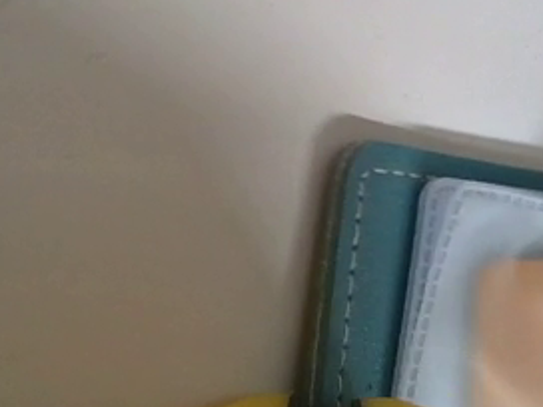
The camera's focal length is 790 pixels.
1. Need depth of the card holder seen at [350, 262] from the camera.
0.095 meters
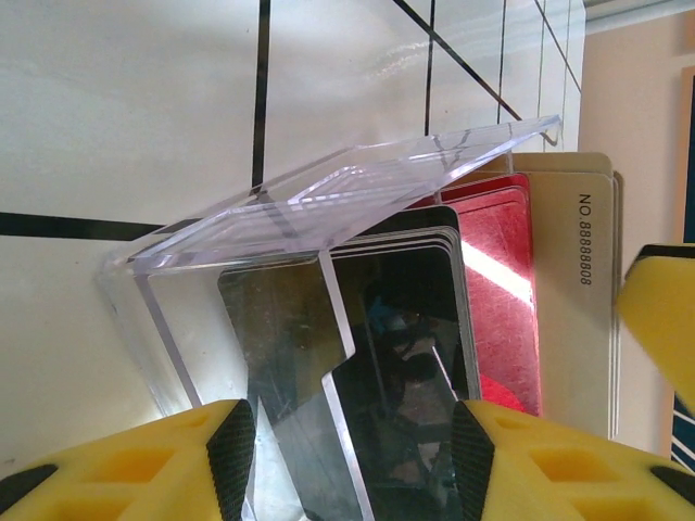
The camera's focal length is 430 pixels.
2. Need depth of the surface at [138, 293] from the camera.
0.093 meters
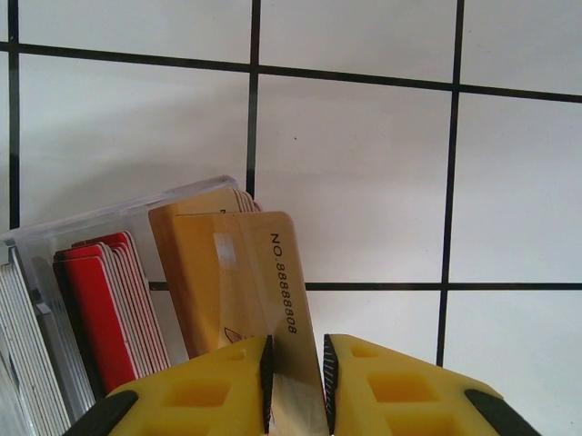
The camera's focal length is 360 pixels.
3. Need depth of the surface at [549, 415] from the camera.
0.197 meters
